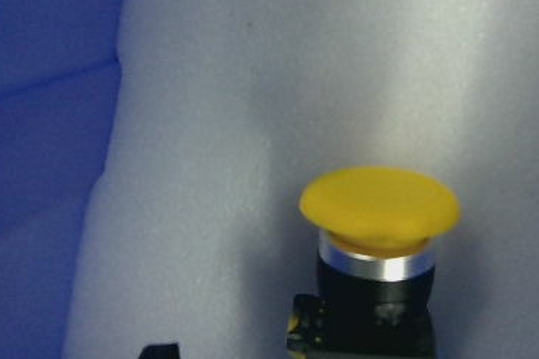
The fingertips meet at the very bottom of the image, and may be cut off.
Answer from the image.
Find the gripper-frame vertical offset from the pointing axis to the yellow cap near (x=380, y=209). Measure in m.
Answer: 0.033 up
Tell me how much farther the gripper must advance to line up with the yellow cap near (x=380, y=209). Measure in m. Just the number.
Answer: 0.010
